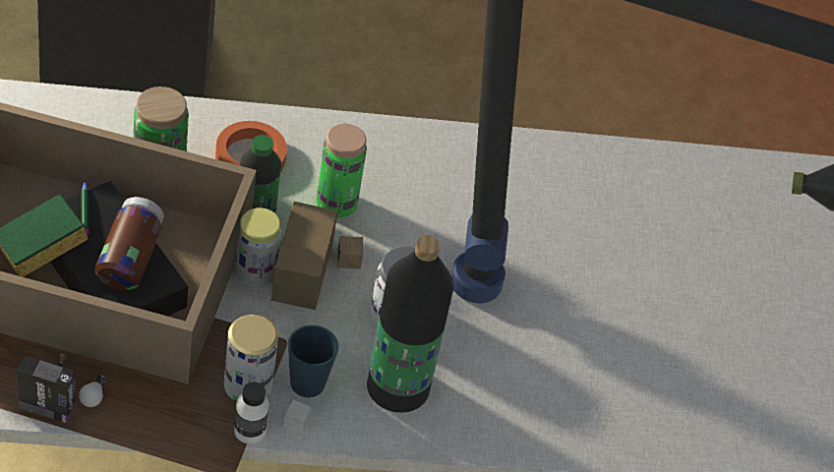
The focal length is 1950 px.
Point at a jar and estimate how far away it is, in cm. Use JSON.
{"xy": [257, 247], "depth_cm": 270.1}
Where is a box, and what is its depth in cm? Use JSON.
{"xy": [304, 256], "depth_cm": 272.4}
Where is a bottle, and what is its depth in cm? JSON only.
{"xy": [265, 171], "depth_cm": 277.6}
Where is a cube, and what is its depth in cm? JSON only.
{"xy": [350, 252], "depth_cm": 279.5}
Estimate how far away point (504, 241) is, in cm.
273.7
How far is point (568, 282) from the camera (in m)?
2.855
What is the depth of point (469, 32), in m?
4.507
